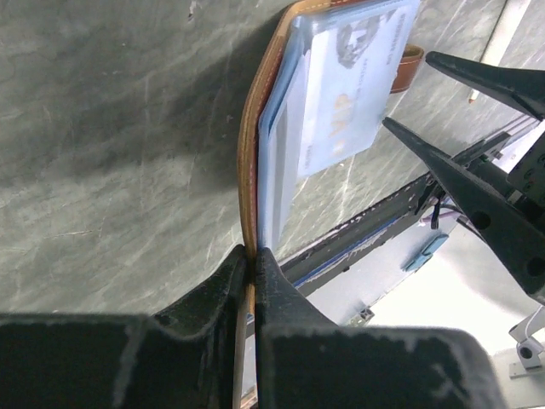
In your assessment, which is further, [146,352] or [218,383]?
[218,383]

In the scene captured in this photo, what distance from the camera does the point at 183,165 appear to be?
16.2 centimetres

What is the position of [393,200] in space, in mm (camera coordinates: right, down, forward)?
(134, -4, 407)

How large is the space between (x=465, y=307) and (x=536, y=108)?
3.448ft

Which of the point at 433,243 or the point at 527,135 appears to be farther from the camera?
the point at 433,243

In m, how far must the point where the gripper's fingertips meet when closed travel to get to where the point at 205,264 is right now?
0.10

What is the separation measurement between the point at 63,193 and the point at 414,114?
0.25m

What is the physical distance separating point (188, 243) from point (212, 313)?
0.13 metres

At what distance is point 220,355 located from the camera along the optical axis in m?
0.06

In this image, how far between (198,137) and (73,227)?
0.06 m

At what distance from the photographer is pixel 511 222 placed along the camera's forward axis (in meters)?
0.16

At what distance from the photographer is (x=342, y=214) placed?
333mm

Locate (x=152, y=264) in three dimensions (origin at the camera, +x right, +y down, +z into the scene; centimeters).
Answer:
(-6.5, 3.2, 19.7)

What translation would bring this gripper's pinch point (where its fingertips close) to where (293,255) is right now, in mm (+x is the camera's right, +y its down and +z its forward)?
(26, 26, 173)

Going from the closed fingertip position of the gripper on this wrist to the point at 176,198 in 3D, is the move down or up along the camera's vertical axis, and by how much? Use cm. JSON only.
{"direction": "up", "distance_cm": 2.1}

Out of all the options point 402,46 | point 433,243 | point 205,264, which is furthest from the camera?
point 433,243

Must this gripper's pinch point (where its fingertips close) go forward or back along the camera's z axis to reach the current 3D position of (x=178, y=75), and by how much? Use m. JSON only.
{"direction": "back", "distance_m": 0.019}

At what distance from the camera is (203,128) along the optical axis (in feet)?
0.51

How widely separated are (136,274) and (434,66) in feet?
0.64

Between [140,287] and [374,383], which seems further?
[140,287]

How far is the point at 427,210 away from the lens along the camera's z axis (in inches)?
20.52

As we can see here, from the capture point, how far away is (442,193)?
1.605ft

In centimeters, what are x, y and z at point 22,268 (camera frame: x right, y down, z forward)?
(-9.8, 2.5, 14.2)

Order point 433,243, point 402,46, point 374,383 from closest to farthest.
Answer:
point 374,383 < point 402,46 < point 433,243

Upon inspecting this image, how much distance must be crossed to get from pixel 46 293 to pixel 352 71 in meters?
0.17

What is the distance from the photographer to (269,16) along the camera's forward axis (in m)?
0.14

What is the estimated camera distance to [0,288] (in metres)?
0.14
